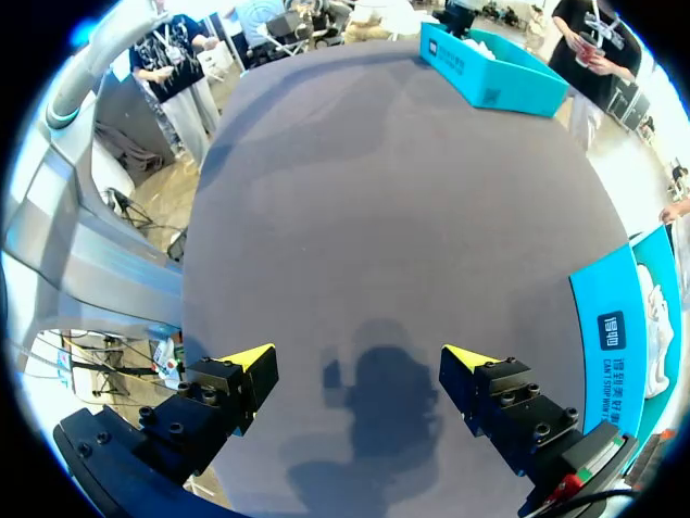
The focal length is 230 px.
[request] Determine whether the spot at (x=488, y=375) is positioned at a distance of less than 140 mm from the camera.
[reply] yep
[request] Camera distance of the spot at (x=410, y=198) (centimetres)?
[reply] 31.7 cm
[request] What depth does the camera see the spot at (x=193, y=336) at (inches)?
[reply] 11.8 in
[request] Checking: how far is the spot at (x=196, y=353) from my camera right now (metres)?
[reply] 0.290 m
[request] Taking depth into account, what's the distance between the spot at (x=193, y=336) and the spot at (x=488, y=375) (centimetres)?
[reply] 39.2 cm
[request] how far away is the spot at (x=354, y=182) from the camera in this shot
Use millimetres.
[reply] 341 mm
